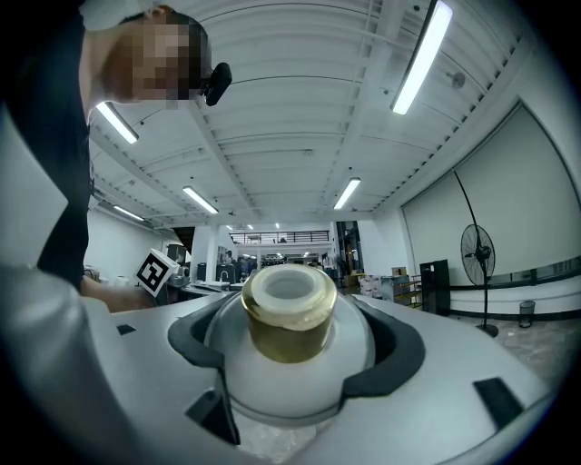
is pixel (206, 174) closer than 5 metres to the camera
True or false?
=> True.
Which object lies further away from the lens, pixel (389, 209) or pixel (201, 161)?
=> Pixel (389, 209).
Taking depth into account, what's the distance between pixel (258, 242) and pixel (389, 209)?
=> ~4.70 metres.
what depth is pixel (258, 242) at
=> ~5.33 metres.
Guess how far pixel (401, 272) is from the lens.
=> ~2.90 metres.
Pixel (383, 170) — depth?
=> ~2.34 metres.
